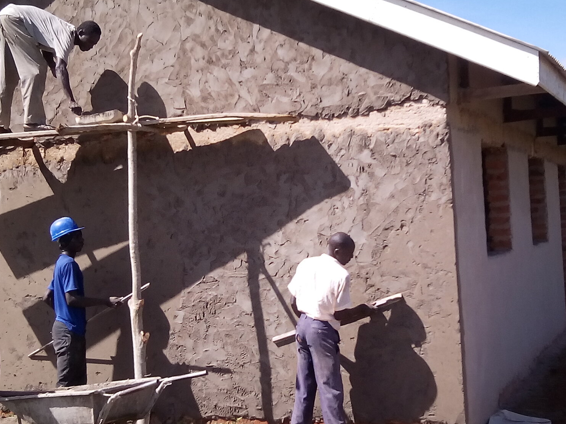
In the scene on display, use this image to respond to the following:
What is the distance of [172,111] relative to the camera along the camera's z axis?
648cm

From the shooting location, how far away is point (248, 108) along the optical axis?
244 inches

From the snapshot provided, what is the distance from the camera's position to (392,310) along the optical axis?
569 centimetres

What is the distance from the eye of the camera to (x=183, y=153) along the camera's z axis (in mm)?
6423

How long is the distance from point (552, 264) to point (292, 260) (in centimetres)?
485

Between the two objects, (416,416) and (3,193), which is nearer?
(416,416)

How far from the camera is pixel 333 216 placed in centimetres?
586

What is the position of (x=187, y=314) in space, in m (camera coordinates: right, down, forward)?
(-0.80, 0.87, 6.36)

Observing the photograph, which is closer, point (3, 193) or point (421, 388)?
point (421, 388)

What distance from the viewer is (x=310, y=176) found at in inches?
235

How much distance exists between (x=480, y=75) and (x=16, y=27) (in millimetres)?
3959

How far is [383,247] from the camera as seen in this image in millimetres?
5705

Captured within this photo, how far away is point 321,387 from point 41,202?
10.6 ft

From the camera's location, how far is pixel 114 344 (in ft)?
21.8

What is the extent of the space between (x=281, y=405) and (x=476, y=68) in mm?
3175

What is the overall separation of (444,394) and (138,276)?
250cm

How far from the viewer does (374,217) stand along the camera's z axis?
5.73 metres

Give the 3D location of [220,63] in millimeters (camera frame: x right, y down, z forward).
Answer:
(-521, -1243, 6328)

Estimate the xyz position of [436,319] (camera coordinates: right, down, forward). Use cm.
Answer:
(114, 79, 554)

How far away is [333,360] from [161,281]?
1.82m
